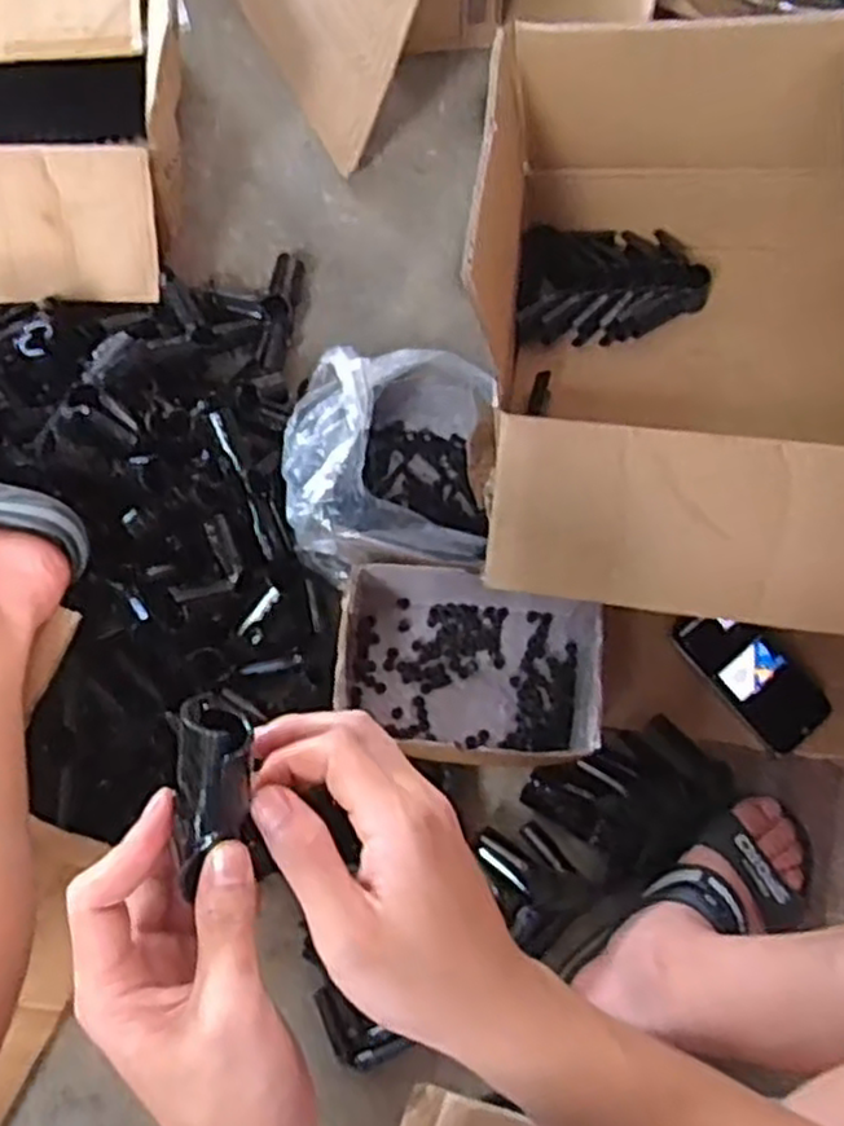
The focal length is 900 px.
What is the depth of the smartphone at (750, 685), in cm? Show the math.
Edge pixels: (679, 618), (797, 748)
Actual size across the view ≈ 15.5 cm
Size in pixels = √((797 − 679)² + (748 − 618)²) = 176 px
Depth = focal length × actual size ÷ size in pixels = 900 × 15.5 ÷ 176 = 79.3 cm
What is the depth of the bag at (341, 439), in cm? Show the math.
Edge pixels: (339, 347), (339, 587)
Actual size across the view ≈ 21.1 cm
Size in pixels = 587 − 347 = 240 px
Depth = focal length × actual size ÷ size in pixels = 900 × 21.1 ÷ 240 = 79.1 cm
